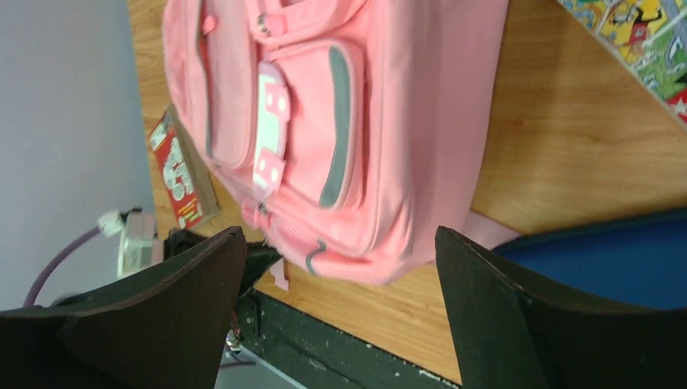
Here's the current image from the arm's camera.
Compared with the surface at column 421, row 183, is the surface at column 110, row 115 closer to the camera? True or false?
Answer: false
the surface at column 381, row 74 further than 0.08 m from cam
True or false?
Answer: true
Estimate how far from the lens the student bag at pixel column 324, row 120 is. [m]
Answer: 0.248 m
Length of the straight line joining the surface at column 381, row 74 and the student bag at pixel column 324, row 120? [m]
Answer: 0.064 m
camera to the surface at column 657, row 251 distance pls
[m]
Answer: 0.212 m
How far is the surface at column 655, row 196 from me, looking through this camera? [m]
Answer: 0.233 m
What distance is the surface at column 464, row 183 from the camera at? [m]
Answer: 0.254 m
